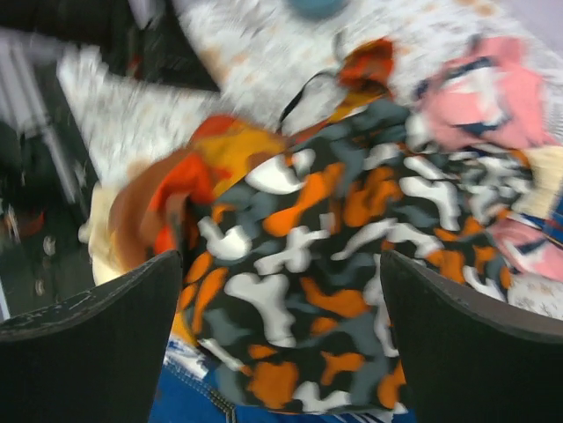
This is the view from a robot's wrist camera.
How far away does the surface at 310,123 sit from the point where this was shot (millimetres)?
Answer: 507 mm
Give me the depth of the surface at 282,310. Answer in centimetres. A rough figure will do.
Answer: 20 cm
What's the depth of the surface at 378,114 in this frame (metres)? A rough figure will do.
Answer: 0.30 m
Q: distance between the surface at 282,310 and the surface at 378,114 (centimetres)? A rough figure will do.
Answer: 19 cm
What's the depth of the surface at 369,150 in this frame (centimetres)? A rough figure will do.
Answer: 32 cm
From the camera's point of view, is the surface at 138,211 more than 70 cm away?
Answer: no
